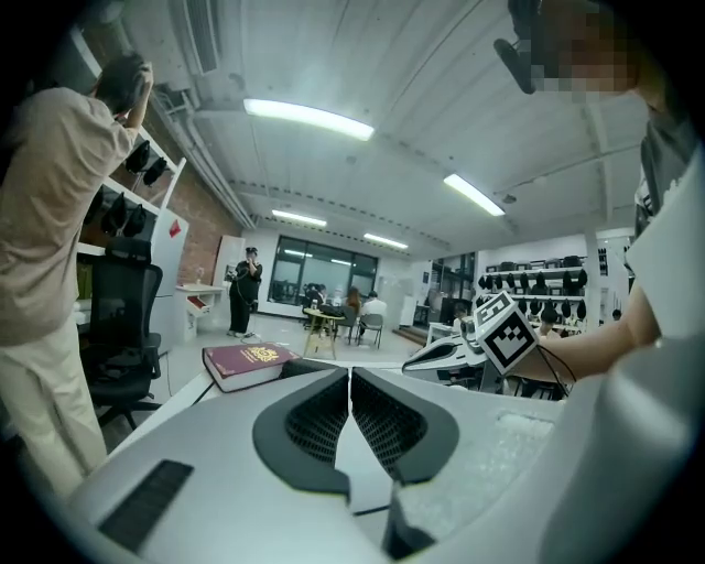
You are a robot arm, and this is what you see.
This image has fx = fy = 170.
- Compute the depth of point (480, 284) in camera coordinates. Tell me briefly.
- 2.76 m or so.
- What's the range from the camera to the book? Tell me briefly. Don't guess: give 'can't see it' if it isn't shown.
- It's about 0.34 m away.
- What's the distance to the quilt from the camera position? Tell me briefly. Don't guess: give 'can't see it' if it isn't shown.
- can't see it
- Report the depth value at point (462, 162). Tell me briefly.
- Estimated at 1.60 m.
